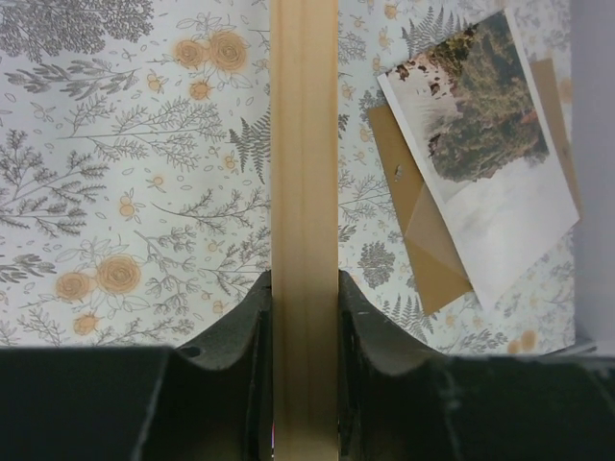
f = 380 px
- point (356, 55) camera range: 483 millimetres
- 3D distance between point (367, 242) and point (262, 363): 419 millimetres
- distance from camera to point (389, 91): 499 millimetres
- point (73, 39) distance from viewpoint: 352 millimetres
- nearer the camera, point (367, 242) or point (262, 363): point (262, 363)
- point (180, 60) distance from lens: 393 millimetres
